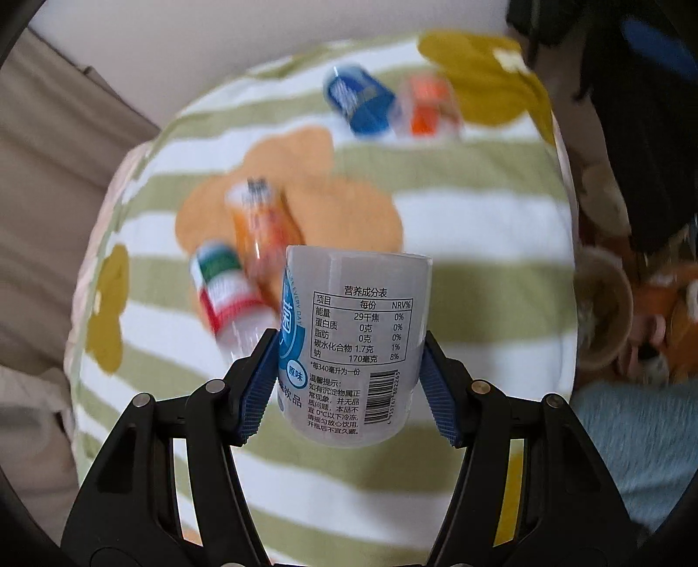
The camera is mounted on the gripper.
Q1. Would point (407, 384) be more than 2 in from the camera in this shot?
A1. yep

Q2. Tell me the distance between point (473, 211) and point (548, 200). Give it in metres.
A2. They're about 0.085 m apart.

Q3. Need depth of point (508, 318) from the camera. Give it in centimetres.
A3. About 18.7 cm from the camera.

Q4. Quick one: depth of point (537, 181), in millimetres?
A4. It's roughly 205 mm from the lens.

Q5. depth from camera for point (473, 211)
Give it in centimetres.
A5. Its depth is about 21.5 cm.

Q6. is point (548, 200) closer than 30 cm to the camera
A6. yep

